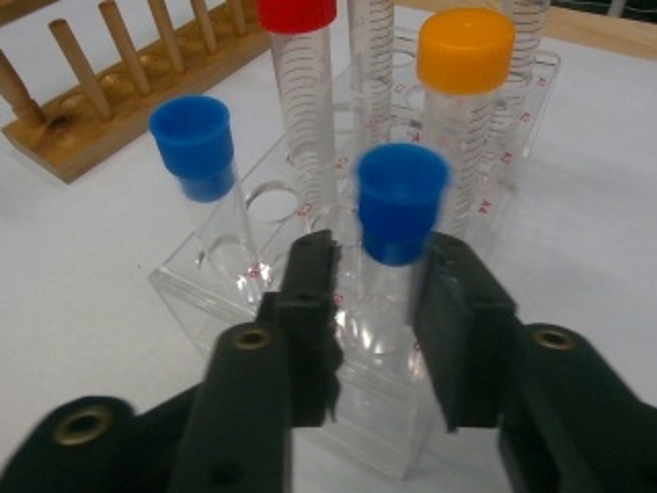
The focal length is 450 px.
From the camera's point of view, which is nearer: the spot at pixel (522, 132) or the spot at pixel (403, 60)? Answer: The spot at pixel (522, 132)
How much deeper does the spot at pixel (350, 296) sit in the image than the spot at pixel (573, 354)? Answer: 0.8 inches
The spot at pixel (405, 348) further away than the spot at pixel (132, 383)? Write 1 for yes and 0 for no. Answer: 0
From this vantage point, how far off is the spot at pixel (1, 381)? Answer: 7.4 inches
